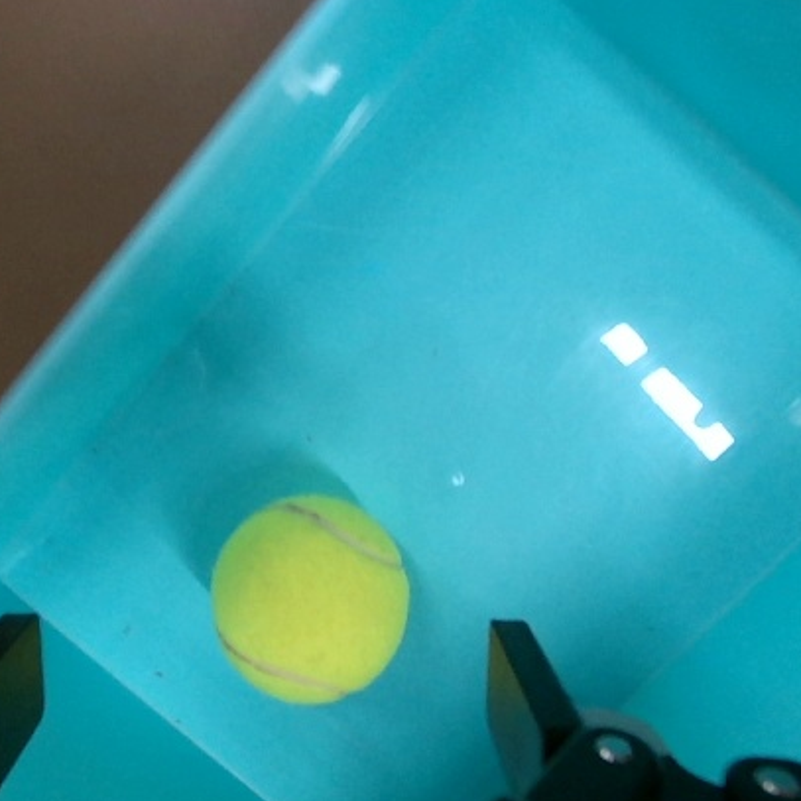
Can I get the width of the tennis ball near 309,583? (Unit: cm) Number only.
6.1

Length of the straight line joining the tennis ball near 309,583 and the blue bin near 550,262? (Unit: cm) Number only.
13.5

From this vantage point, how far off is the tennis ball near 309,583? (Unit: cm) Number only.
22.6

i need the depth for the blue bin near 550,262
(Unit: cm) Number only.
26.4

